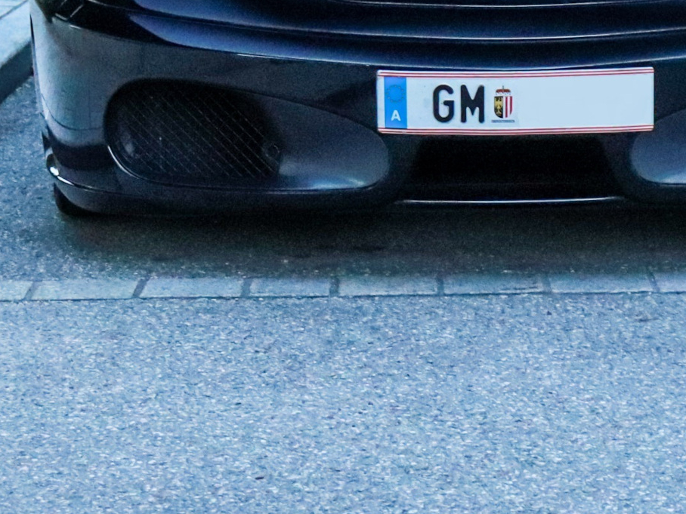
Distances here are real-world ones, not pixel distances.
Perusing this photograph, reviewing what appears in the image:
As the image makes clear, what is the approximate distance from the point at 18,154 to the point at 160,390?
2265mm

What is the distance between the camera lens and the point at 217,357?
14.0 ft

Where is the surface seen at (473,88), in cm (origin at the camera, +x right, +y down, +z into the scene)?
(25, -32, 449)

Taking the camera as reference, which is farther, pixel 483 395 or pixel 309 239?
pixel 309 239

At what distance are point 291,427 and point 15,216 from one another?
5.93 feet

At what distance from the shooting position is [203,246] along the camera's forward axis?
16.7ft

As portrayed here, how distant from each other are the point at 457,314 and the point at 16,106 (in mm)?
2778

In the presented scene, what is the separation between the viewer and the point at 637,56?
178 inches

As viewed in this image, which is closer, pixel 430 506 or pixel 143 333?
pixel 430 506

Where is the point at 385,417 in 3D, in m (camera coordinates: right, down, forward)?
(0.07, 0.26, 3.88)

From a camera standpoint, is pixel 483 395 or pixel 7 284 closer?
pixel 483 395

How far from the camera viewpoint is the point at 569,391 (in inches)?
157

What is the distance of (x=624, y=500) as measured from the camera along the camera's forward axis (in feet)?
11.3

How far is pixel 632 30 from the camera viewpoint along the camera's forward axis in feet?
14.9

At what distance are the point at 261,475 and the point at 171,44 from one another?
51.3 inches

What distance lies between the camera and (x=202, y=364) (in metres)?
4.21

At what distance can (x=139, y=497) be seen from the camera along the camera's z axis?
11.6ft

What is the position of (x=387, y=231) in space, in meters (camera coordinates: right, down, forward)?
(0.10, -0.06, 5.22)

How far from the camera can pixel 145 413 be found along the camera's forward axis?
3.94 m

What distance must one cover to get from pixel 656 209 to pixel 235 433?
5.60 feet

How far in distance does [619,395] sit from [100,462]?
89 centimetres
